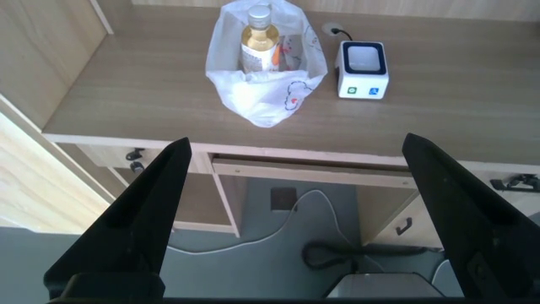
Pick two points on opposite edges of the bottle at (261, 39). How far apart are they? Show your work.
Actual span ≈ 6.6 cm
Edges: (241, 39), (278, 39)
Span in the image = 278 - 241 = 37 px
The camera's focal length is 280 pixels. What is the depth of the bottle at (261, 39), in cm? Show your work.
Depth = focal length × actual span / span in the image = 280 × 6.6 / 37 = 49.9 cm
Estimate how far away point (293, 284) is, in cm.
106.2
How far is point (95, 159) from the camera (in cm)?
65.1
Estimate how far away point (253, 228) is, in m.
1.18
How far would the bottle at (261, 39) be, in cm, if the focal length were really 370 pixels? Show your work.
Depth = focal length × actual span / span in the image = 370 × 6.6 / 37 = 66.0 cm
